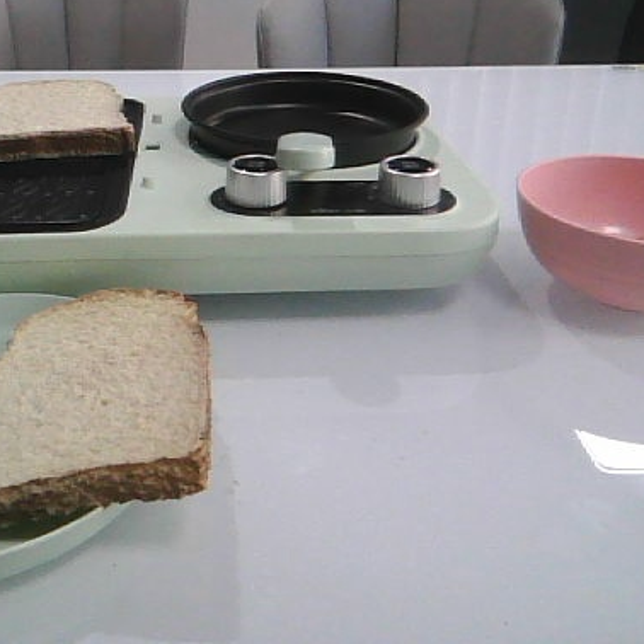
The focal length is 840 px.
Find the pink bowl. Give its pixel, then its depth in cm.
(632, 232), 51.9 cm
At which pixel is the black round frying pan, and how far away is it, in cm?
(362, 118), 62.4 cm
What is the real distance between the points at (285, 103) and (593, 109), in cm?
37.5
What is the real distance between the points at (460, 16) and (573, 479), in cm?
116.3
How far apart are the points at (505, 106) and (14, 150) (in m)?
0.529
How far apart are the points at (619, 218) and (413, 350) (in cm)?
18.6
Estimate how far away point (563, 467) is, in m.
0.350
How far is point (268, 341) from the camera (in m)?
0.446
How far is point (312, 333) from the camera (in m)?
0.452
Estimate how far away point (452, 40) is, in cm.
138.5
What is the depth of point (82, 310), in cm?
40.9
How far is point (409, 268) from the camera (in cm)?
43.2
